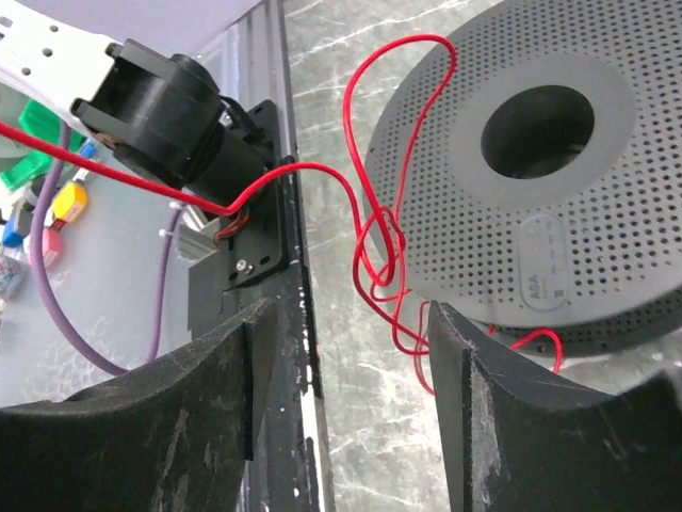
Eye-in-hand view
estimated depth of the spool at [602, 213] (metres): 0.19
estimated depth of the point at [572, 153] (metres): 0.26
estimated depth of the point at [97, 242] (metres): 0.58
estimated depth of the point at [296, 264] (metres): 0.37
estimated depth of the point at [423, 31] (metres): 0.40
estimated depth of the point at [2, 26] (metres): 0.31
